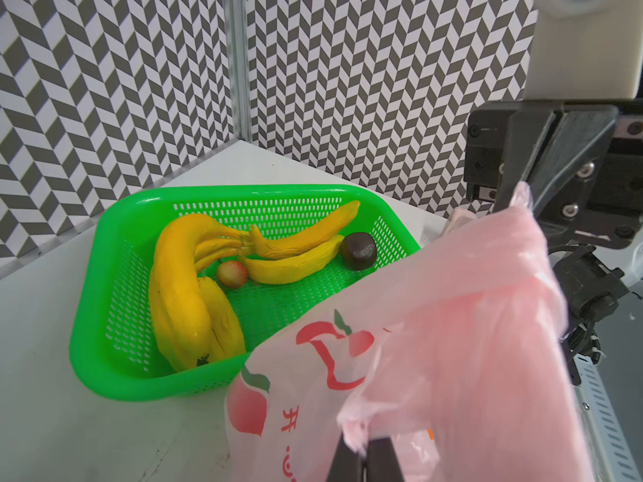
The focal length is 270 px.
In this picture, how far from the camera is the bananas at pixel [181, 287]?
around 27.1 centimeters
need distance the small red fruit at pixel [231, 274] to the dark ball at pixel [357, 250]
around 18.7 centimeters
The dark ball at pixel [357, 250] and the green basket at pixel [109, 233]: which of them is farther from the lens?
the dark ball
Quick one: depth of the small red fruit at pixel [231, 274]?
around 37.7 centimeters
Does the spot at pixel [202, 95] or the spot at pixel [232, 214] sit farther from the camera?
the spot at pixel [202, 95]
Estimate depth: the spot at pixel [281, 59].
around 64.2 centimeters
How far does the camera sit from the spot at pixel [96, 174]?
around 47.6 centimeters
Depth check: which is nearer the camera, the spot at pixel [409, 172] or the spot at pixel [482, 57]?
the spot at pixel [482, 57]
